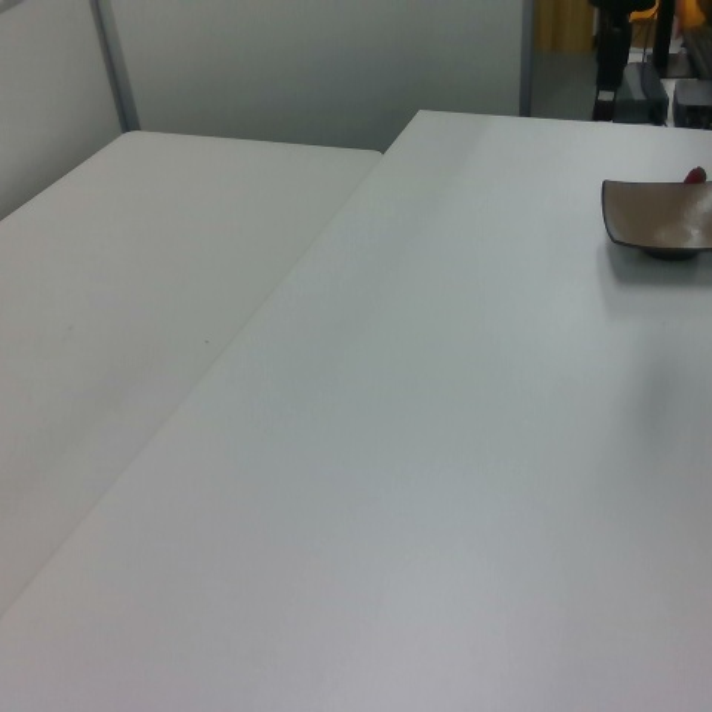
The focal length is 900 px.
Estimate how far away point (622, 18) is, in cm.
97.0
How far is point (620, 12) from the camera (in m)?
0.967
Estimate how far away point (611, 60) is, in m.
0.964
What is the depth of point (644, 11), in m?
0.971
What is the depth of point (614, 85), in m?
0.975
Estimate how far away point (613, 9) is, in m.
0.968
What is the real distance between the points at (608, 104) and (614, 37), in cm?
7.6
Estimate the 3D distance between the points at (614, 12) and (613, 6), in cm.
0.6
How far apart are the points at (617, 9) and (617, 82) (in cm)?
7.6
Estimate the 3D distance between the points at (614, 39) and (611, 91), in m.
0.060
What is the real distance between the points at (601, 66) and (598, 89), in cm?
4.0
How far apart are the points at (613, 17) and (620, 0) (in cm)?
1.8
